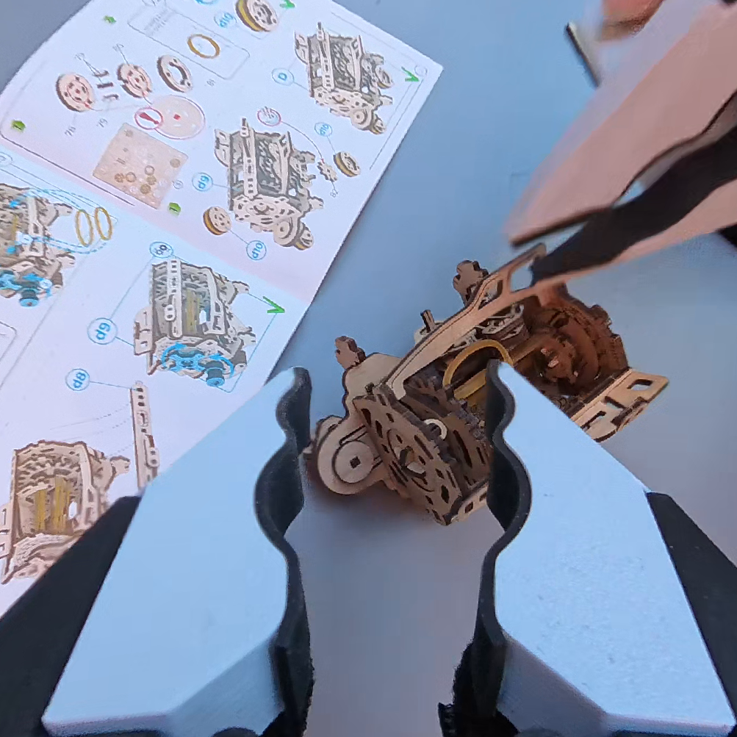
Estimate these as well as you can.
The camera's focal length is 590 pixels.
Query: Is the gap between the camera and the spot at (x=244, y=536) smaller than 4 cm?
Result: Nope.
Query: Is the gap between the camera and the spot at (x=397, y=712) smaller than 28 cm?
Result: Yep.
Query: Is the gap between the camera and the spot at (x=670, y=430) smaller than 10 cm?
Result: Nope.
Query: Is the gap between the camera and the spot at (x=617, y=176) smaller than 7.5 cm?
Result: Nope.
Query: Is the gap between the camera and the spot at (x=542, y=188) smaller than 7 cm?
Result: Nope.
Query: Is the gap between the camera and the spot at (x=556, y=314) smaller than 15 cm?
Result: Nope.
